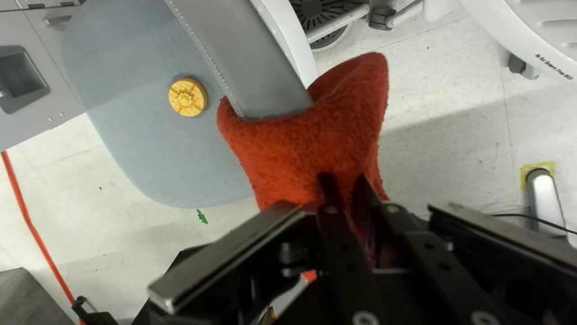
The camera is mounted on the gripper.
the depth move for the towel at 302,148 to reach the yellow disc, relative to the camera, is farther
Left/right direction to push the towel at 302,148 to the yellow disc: left.
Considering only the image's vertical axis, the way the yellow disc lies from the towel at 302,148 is up.
